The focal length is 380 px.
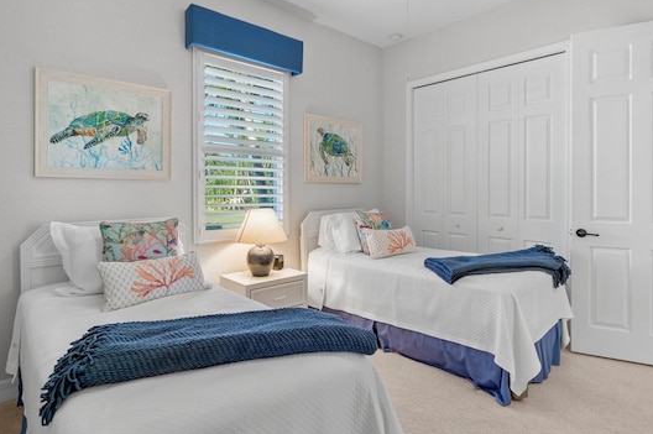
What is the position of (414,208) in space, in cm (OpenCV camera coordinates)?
(96, -10, 424)

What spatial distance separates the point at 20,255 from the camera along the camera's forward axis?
213 cm

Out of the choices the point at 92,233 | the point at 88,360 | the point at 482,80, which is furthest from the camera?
the point at 482,80

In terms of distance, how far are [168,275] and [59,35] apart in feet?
5.38

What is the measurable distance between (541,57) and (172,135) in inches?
122

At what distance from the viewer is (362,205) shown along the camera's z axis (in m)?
4.25

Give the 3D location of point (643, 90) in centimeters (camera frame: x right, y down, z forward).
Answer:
(218, -87, 269)

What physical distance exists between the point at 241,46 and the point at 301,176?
4.03 ft

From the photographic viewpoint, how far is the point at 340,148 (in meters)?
3.93

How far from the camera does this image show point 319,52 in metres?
3.73

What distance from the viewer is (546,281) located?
2.54m

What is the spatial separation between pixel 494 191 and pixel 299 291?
6.73 feet

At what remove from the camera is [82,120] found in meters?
2.33

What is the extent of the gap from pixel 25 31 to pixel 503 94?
3.63 meters

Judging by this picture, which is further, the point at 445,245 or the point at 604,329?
the point at 445,245

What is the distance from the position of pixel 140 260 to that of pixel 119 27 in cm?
160

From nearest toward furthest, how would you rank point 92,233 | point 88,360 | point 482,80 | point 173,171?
1. point 88,360
2. point 92,233
3. point 173,171
4. point 482,80

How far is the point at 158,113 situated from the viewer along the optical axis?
8.69 feet

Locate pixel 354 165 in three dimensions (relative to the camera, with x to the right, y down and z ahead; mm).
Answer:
(293, -560, 4105)

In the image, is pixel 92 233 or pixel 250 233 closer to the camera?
pixel 92 233

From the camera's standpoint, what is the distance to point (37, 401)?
1.25 metres

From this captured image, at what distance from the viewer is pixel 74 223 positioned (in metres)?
2.31
